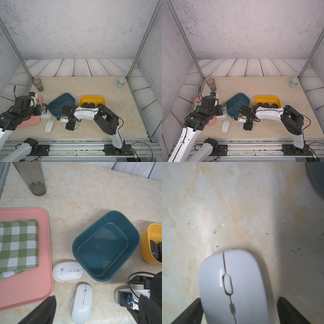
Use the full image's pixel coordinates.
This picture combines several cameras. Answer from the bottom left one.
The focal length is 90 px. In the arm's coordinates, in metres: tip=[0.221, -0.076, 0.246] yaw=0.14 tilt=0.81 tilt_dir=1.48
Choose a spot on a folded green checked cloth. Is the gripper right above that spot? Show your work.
Folded green checked cloth: pixel (2, 247)
Going straight down, the gripper lands at: (78, 283)
Gap right in the picture ≈ -0.230 m
Gap up in the picture ≈ 0.101 m
Picture right, in the arm's axes = (cos(yaw), sin(yaw)) = (cos(0.14), sin(0.14)) = (0.990, 0.140)
Picture up, in the arm's axes = (-sin(yaw), cos(yaw)) = (-0.140, 0.990)
Move = gap right · picture right + gap up · picture up = -0.230 · (0.990, 0.140) + 0.101 · (-0.140, 0.990) = (-0.242, 0.068) m
Target = tip + move = (0.221, -0.076) + (-0.242, 0.068) = (-0.021, -0.008) m
Distance to move = √((-0.242)² + 0.068²) = 0.251 m
Lined up (within 0.02 m)? 0.251 ≥ 0.02, so no
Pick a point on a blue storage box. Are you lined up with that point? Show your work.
Blue storage box: pixel (105, 245)
Going straight down, the gripper lands at: (78, 283)
Gap right in the picture ≈ 0.104 m
Gap up in the picture ≈ 0.134 m
Picture right, in the arm's axes = (cos(yaw), sin(yaw)) = (cos(0.14), sin(0.14)) = (0.990, 0.140)
Picture up, in the arm's axes = (-sin(yaw), cos(yaw)) = (-0.140, 0.990)
Move = gap right · picture right + gap up · picture up = 0.104 · (0.990, 0.140) + 0.134 · (-0.140, 0.990) = (0.084, 0.147) m
Target = tip + move = (0.221, -0.076) + (0.084, 0.147) = (0.305, 0.071) m
Distance to move = √(0.084² + 0.147²) = 0.169 m
Lined up (within 0.02 m)? 0.169 ≥ 0.02, so no
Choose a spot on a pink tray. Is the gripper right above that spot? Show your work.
Pink tray: pixel (8, 295)
Going straight down, the gripper lands at: (78, 283)
Gap right in the picture ≈ -0.199 m
Gap up in the picture ≈ -0.026 m
Picture right, in the arm's axes = (cos(yaw), sin(yaw)) = (cos(0.14), sin(0.14)) = (0.990, 0.140)
Picture up, in the arm's axes = (-sin(yaw), cos(yaw)) = (-0.140, 0.990)
Move = gap right · picture right + gap up · picture up = -0.199 · (0.990, 0.140) + (-0.026) · (-0.140, 0.990) = (-0.193, -0.054) m
Target = tip + move = (0.221, -0.076) + (-0.193, -0.054) = (0.028, -0.130) m
Distance to move = √((-0.193)² + (-0.054)²) = 0.200 m
Lined up (within 0.02 m)? 0.200 ≥ 0.02, so no
